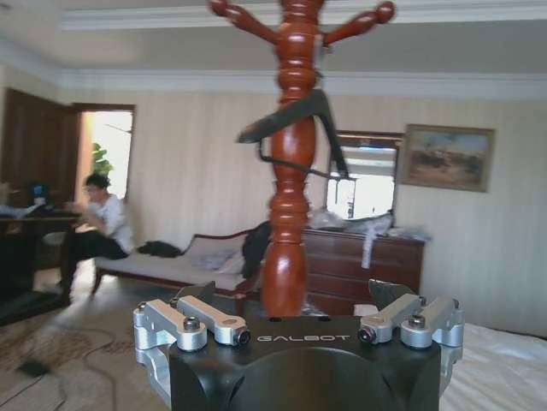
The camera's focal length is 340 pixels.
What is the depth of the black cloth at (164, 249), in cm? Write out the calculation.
Actual size: about 46.4 cm
Opposite edges: (142, 245), (182, 253)
Size in pixels = sqrt((182 - 142)^2 + (253 - 245)^2) = 41 px
Depth = focal length * actual size / size in pixels = 340 * 46.4 / 41 = 384.8 cm
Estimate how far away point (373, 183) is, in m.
3.447
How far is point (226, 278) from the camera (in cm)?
305.6
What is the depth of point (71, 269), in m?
3.031
